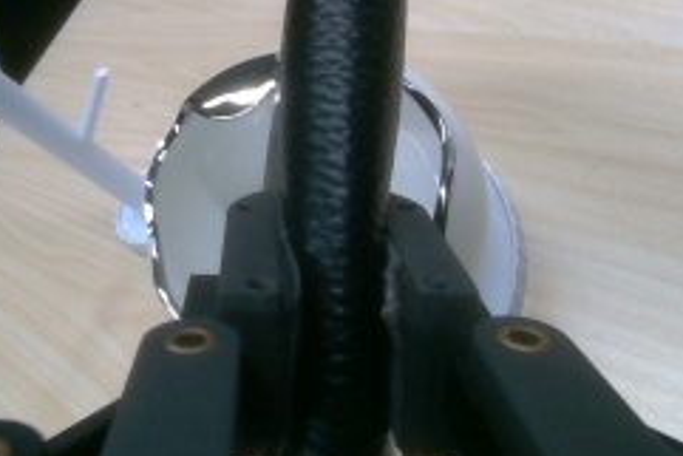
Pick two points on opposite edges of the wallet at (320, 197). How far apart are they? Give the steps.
Real size ~ 1.6 cm
Opposite edges: (281, 196), (386, 200)
Apparent size = sqrt((386 - 281)**2 + (200 - 196)**2) = 105 px
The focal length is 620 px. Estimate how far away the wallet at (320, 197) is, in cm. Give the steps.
Distance = focal length * real size / apparent size = 620 * 1.6 / 105 = 9.4 cm
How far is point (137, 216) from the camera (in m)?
0.394
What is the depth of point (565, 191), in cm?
27.4
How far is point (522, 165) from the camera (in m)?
0.290
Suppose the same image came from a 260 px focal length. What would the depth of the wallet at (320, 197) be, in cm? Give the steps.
Distance = focal length * real size / apparent size = 260 * 1.6 / 105 = 4.0 cm
